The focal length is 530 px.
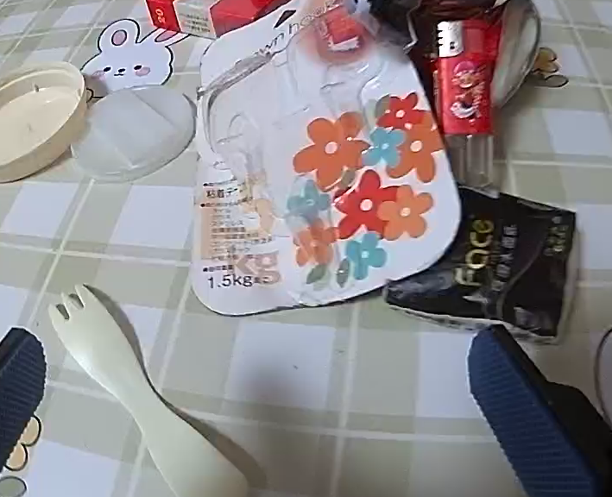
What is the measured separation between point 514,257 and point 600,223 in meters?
0.066

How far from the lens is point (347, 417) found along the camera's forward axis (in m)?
0.173

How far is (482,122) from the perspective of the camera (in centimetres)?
19.9

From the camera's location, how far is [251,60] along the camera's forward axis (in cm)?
25.5

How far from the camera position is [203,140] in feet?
0.825

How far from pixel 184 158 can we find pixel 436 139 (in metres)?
0.124

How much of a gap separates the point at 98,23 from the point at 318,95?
0.216 meters

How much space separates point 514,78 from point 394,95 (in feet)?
0.225

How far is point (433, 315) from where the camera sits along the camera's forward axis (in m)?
0.182

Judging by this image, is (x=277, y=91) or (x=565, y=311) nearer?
(x=565, y=311)

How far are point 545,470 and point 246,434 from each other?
11.4 centimetres

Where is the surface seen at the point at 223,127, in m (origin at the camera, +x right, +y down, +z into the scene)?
(-0.039, -0.058, 0.247)

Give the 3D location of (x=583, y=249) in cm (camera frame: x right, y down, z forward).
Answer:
(11.5, 0.3, 20.0)

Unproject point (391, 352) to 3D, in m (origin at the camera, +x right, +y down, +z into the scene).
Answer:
(0.031, 0.037, 0.186)

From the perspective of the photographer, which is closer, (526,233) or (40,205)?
(526,233)

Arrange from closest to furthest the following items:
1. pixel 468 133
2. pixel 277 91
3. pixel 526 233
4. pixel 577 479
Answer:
pixel 577 479 < pixel 526 233 < pixel 468 133 < pixel 277 91

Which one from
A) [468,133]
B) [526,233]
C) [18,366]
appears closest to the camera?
[18,366]

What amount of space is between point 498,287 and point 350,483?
0.264 ft

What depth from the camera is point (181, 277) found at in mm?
211

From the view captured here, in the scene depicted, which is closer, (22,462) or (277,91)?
(22,462)

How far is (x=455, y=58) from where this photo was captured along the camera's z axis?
0.197m

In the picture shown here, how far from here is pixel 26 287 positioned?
21.3cm

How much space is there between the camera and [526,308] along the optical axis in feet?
0.559
